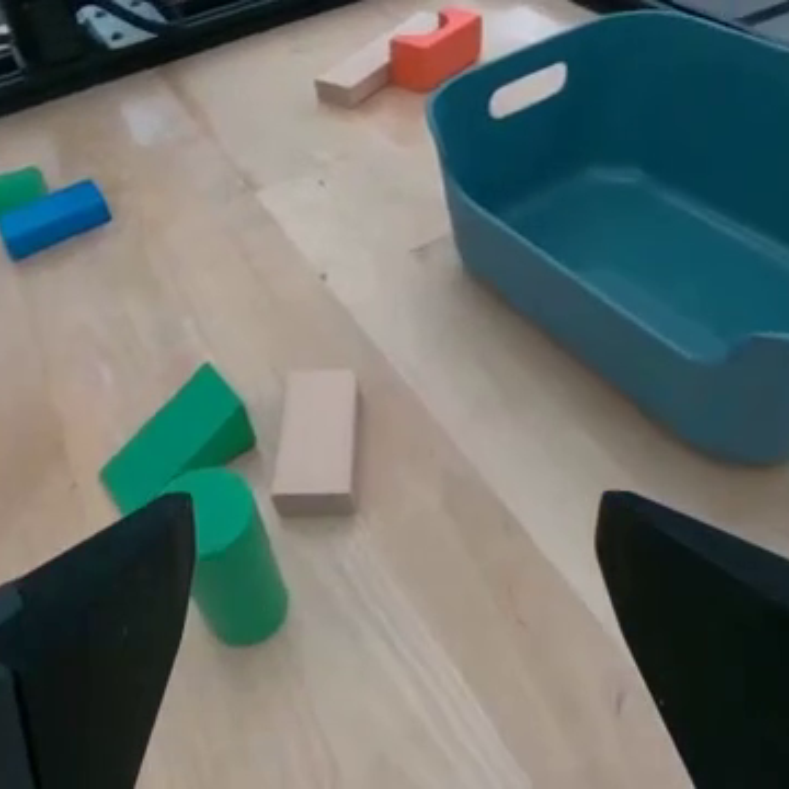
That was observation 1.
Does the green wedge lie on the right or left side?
left
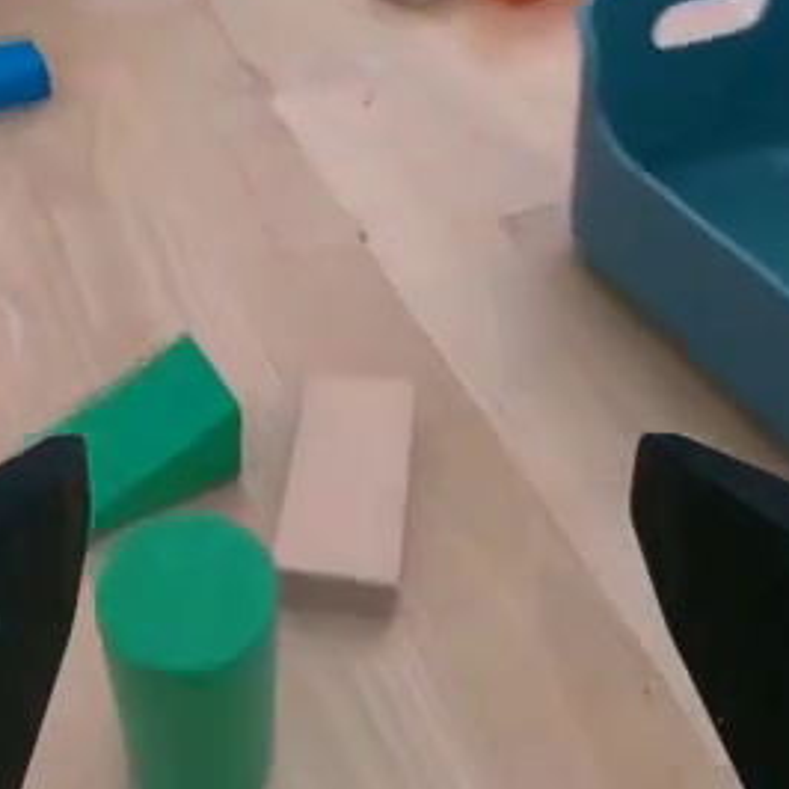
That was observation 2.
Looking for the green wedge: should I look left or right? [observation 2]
left
